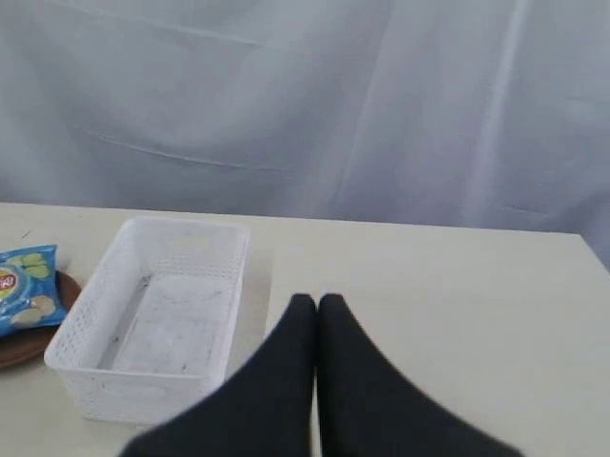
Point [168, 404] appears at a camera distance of 43.5 centimeters.
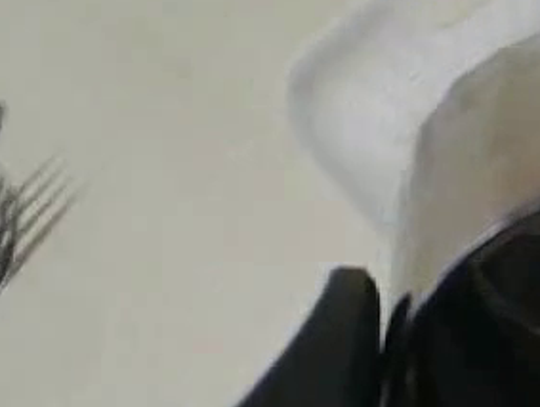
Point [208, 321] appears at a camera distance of 32.5 centimeters.
